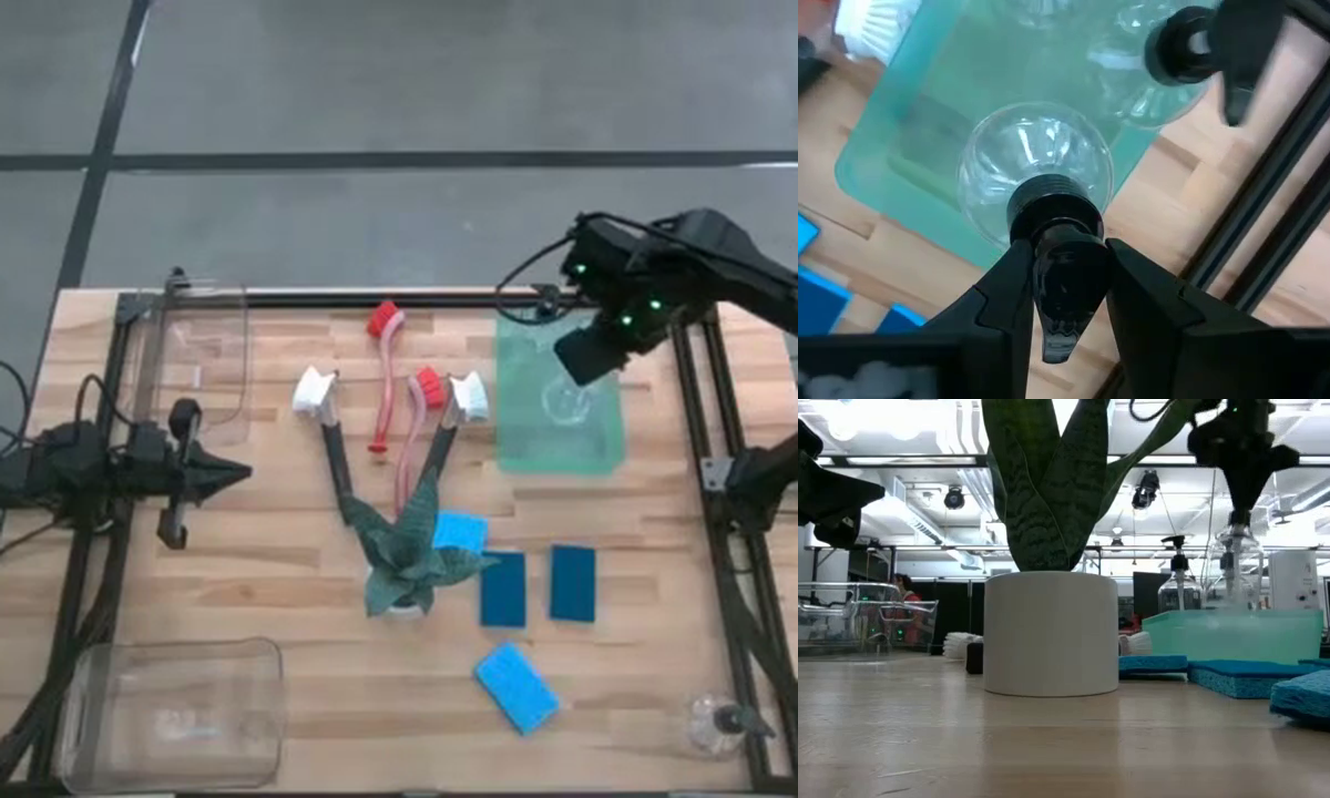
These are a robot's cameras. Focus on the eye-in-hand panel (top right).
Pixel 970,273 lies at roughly 348 mm from the camera.
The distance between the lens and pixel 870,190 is 318 mm.
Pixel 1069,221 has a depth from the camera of 107 mm.
